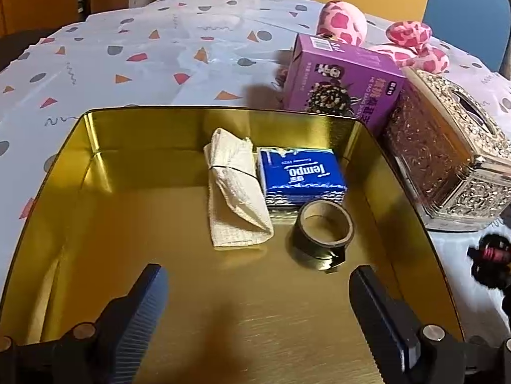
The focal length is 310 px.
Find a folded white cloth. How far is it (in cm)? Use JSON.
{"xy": [233, 197], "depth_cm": 22.0}
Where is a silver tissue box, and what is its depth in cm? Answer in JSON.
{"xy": [451, 161], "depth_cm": 23.2}
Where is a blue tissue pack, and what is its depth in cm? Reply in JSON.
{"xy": [300, 175], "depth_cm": 26.0}
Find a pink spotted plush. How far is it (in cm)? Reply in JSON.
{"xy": [341, 20], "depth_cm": 36.0}
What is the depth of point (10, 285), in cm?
13.4
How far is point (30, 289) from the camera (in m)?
0.157
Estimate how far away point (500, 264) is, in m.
0.166
